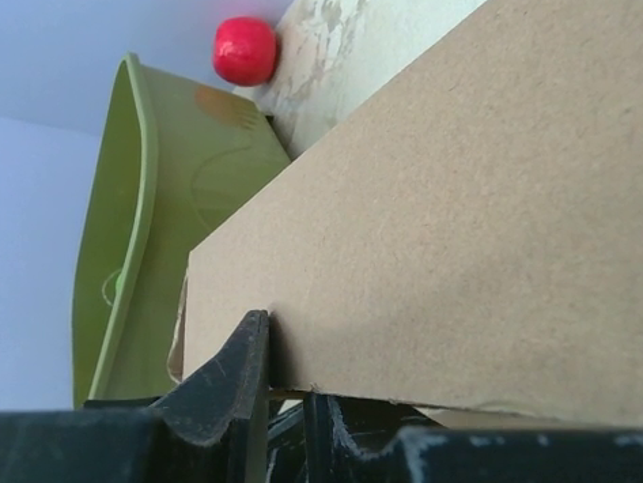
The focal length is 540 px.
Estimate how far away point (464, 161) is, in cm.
8.8
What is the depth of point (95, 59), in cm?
67.4
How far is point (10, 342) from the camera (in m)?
0.685
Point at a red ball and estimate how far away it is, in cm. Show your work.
Location: (245, 51)
Opposite edges: (246, 17), (246, 86)
Span in pixels = 86 - 17 = 69 px
True span ≈ 7.4 cm
Depth = focal length * true span / span in pixels = 540 * 7.4 / 69 = 57.9 cm
